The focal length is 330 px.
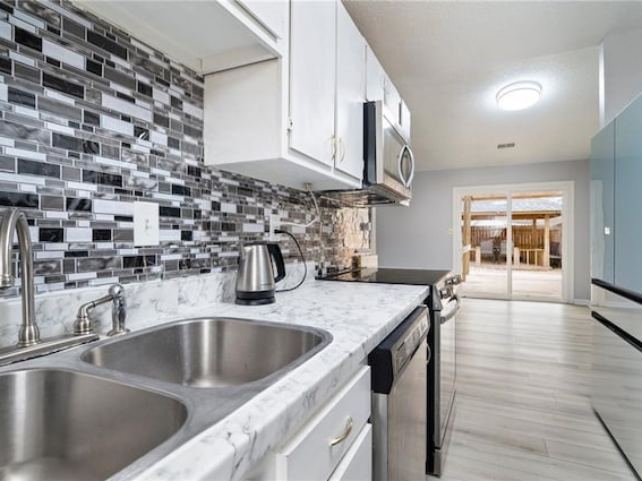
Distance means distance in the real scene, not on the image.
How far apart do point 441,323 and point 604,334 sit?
118cm

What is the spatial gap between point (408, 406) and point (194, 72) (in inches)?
54.2

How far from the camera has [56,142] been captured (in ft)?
2.66

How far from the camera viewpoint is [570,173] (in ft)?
18.1

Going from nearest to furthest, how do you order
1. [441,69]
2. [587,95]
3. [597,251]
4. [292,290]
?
[292,290], [597,251], [441,69], [587,95]

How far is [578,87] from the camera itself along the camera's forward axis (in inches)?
116

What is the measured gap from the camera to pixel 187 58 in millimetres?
1136

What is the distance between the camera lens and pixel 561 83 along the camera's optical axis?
9.46ft

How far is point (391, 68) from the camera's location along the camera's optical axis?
258 centimetres

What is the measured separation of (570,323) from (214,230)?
4812 millimetres

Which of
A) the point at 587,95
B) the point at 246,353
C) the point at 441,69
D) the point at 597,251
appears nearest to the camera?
the point at 246,353

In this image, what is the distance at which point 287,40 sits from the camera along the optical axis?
1104 mm

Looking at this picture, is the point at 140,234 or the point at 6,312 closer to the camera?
the point at 6,312

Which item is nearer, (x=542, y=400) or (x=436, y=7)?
(x=436, y=7)

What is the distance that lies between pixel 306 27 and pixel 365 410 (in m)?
1.27

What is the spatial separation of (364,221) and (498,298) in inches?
161

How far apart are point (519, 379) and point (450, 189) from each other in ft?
14.1

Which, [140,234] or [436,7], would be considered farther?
[436,7]

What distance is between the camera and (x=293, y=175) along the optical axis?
1.48 metres

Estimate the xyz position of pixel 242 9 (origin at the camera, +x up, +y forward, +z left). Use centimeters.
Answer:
(63, 92, 21)

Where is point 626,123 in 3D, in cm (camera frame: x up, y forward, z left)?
(58, 165, -152)

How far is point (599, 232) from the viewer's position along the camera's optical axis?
2007mm

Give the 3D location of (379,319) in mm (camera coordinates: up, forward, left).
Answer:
(-242, 1016, -179)
